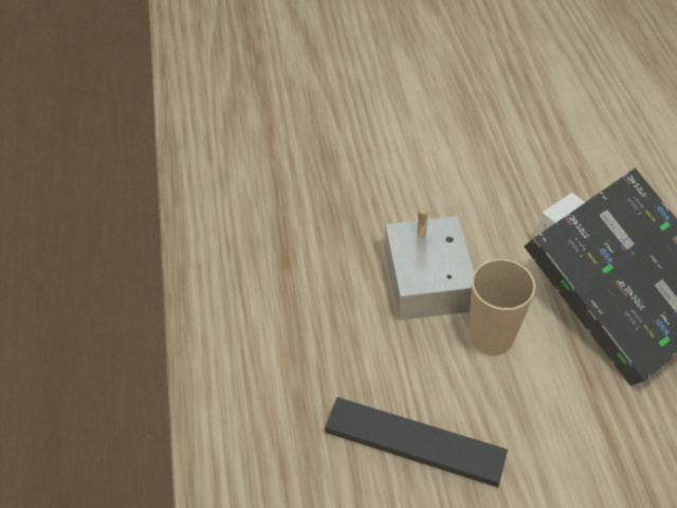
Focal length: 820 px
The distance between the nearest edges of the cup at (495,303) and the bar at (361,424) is 8.4 centimetres.
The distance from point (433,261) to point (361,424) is 16.0 centimetres.
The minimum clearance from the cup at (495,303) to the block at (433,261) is 0.8 centimetres.
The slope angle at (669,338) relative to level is 23 deg.
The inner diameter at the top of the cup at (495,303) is 4.7 centimetres.
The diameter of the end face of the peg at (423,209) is 0.9 centimetres.
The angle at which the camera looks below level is 52 deg.
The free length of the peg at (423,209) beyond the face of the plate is 3.4 centimetres.
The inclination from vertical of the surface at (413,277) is 90 deg.
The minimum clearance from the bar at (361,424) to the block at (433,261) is 9.4 centimetres.
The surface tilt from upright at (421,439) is 90 deg.
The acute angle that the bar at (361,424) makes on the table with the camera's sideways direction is 20 deg.
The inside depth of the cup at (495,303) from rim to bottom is 7.3 centimetres.
